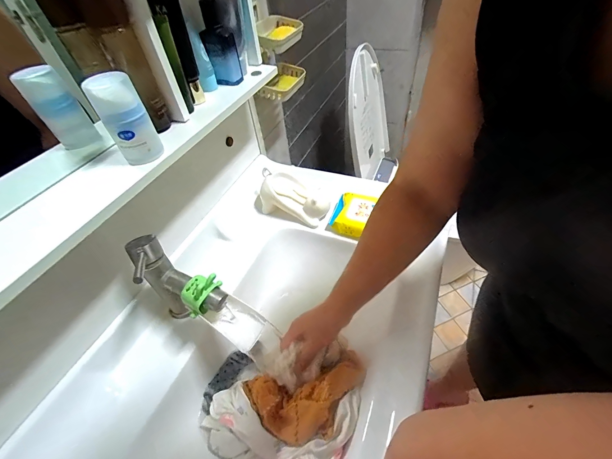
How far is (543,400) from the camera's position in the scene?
218 mm

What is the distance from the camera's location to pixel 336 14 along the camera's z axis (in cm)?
100.9

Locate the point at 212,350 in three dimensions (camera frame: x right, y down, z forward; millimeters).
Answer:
(-172, 222, 530)

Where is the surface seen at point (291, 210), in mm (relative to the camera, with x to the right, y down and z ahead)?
(-32, -40, 616)

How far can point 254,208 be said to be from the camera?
670mm

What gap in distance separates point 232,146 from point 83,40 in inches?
11.63

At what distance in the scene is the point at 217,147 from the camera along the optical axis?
1.874ft

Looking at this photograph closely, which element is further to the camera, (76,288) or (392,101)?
(392,101)

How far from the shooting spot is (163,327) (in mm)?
491

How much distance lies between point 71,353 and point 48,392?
0.049m

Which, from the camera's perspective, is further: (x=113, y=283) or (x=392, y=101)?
(x=392, y=101)

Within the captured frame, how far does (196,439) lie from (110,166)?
0.430 m

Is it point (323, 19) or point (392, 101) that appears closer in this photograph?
point (323, 19)

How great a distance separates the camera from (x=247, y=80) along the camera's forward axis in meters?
0.516

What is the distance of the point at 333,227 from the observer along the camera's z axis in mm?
612

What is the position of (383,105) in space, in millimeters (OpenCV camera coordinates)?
(315, -504, 1175)

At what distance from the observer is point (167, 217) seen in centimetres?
49.9

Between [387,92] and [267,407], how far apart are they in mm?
1230

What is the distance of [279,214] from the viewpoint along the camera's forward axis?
66.4cm

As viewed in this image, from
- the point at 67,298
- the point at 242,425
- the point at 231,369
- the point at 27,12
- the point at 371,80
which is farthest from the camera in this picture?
the point at 27,12

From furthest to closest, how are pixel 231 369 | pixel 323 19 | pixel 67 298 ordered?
pixel 323 19
pixel 231 369
pixel 67 298

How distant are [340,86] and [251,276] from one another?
965 millimetres

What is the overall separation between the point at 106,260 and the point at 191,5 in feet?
1.285
